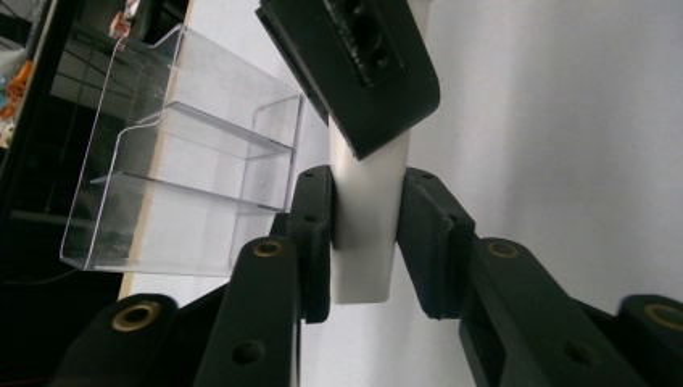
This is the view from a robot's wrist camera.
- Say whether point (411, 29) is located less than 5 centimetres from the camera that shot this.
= No.
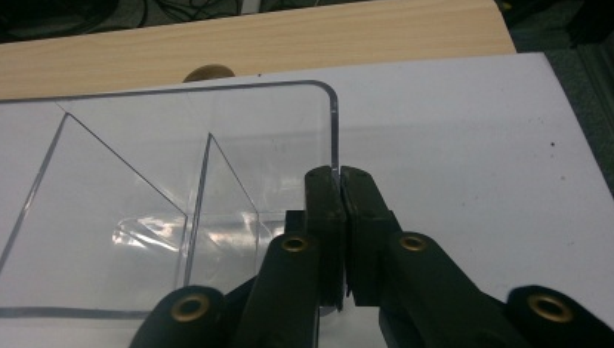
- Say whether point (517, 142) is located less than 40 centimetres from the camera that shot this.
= Yes.
